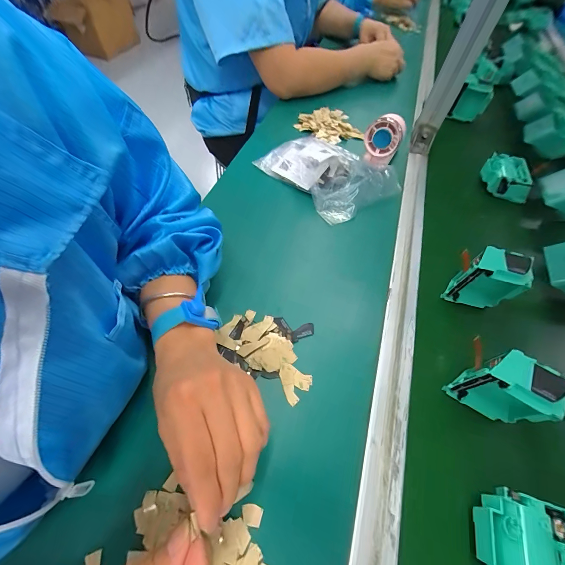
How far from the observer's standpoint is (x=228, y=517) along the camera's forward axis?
0.230 metres

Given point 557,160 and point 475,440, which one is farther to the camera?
point 557,160

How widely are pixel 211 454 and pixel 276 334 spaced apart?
0.157 metres

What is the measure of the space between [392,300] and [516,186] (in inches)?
13.28

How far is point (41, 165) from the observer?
146mm

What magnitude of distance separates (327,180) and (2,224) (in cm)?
41.0

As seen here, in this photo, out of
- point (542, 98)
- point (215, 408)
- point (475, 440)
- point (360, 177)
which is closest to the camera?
point (215, 408)

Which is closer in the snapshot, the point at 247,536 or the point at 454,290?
the point at 247,536

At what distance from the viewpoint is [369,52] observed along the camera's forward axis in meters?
0.663

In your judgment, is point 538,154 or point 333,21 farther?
point 333,21

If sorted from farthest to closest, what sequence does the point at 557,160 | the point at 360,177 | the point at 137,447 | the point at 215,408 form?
the point at 557,160 > the point at 360,177 > the point at 137,447 > the point at 215,408

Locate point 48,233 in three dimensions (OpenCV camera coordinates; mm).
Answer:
(-123, -26, 146)

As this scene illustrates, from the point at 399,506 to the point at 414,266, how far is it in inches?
10.95

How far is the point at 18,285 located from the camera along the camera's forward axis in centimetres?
13.3

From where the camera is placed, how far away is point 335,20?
81.3cm

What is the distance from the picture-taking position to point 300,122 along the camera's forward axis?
569 mm

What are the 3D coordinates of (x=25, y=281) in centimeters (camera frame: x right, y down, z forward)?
(-12.4, -0.1, 13.4)

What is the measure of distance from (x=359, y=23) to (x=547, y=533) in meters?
1.065

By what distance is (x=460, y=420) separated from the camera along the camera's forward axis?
32.6 cm

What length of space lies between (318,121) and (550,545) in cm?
65.1

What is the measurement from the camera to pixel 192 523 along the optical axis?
0.168 metres

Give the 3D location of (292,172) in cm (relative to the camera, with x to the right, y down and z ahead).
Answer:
(1.7, -18.0, 45.5)

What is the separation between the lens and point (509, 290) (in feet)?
1.118
